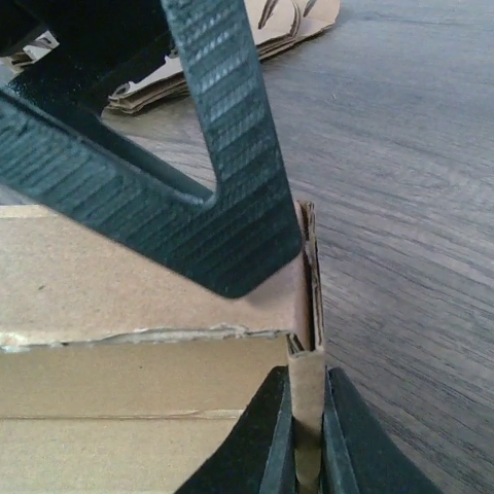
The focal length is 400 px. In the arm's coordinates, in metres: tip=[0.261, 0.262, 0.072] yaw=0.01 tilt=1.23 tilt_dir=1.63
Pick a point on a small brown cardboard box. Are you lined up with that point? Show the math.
Small brown cardboard box: pixel (69, 306)
Going straight down, the gripper lands at: (306, 391)
Offset right in the image ≈ -0.037 m
Offset up in the image ≈ -0.002 m
Image right, in the arm's axes = (cos(yaw), sin(yaw)) = (cos(0.01), sin(0.01)) = (1.000, 0.010)
Image up, in the arm's axes = (-sin(yaw), cos(yaw)) = (-0.010, 1.000)
Move = offset right * image right + offset up * image up = -0.037 * (1.000, 0.010) + (-0.002) * (-0.010, 1.000) = (-0.037, -0.002) m
Target = tip + move = (0.261, 0.262) + (-0.037, -0.002) = (0.224, 0.260) m
Length of the move = sqrt((-0.037)^2 + (-0.002)^2) = 0.037 m
Lined up (within 0.02 m)? 0.037 >= 0.02, so no
